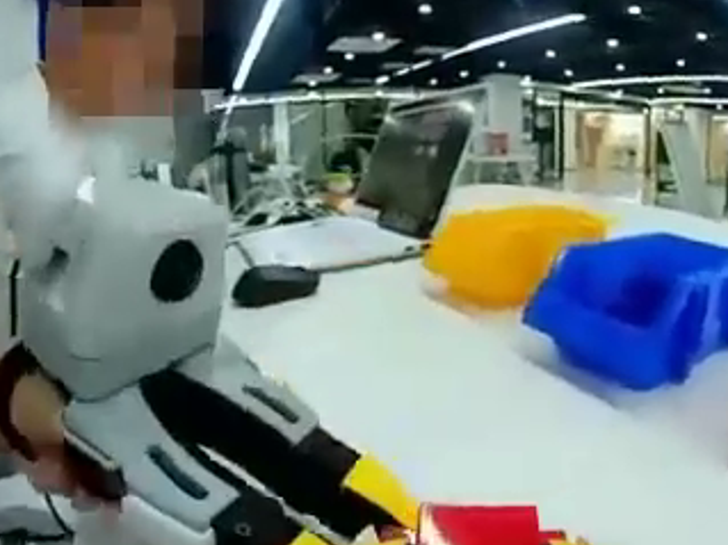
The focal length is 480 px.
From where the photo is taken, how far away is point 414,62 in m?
5.651

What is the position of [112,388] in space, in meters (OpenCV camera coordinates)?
(-0.088, 0.036, 0.146)

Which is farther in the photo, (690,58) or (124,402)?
(690,58)

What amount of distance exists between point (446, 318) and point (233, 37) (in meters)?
5.246

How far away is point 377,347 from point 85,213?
279mm

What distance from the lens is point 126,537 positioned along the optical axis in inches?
7.43

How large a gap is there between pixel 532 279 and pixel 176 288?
13.87 inches

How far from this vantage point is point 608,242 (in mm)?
350

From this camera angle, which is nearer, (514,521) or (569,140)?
(514,521)

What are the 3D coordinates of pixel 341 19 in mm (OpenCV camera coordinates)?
(-381, -2764, 4785)

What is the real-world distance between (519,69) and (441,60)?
0.967 meters

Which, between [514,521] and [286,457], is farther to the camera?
[286,457]

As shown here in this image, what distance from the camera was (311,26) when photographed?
16.156 feet

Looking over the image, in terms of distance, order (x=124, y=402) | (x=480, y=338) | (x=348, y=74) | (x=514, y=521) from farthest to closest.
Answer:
(x=348, y=74)
(x=480, y=338)
(x=124, y=402)
(x=514, y=521)

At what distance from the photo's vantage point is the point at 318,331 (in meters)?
0.425

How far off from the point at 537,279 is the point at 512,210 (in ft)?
0.410

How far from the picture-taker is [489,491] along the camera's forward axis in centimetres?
20.4

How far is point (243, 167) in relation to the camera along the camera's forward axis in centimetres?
126.6

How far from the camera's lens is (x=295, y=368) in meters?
0.357

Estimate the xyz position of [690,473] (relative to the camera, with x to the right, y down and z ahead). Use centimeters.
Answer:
(15.9, 10.0, 18.4)

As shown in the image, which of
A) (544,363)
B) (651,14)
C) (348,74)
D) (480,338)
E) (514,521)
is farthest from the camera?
(348,74)

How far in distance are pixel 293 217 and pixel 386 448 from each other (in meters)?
0.868

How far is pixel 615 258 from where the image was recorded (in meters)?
0.355
